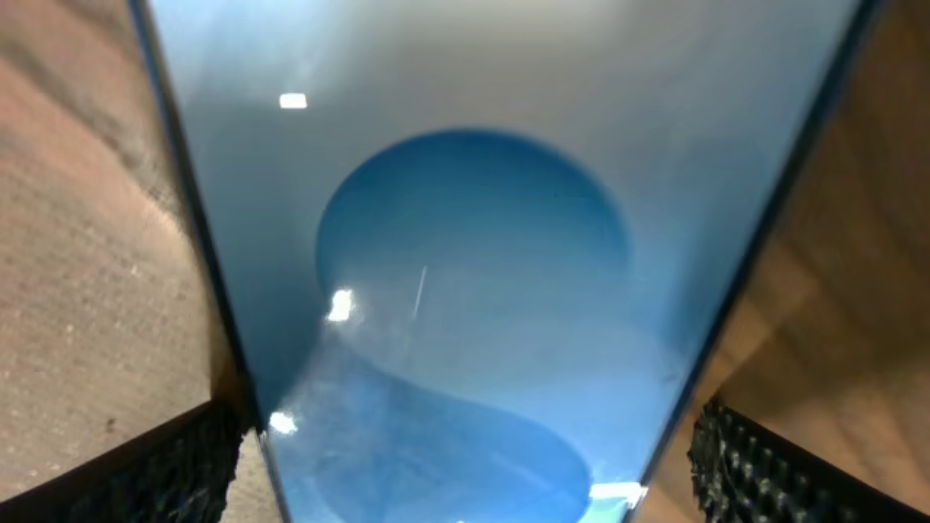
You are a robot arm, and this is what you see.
[request] To line the hand up with the phone near (486,173), how far left or right, and how far up or down?
[a] right 0.003 m, then up 0.057 m [b] right 0.003 m, then down 0.057 m
[reply] [a]
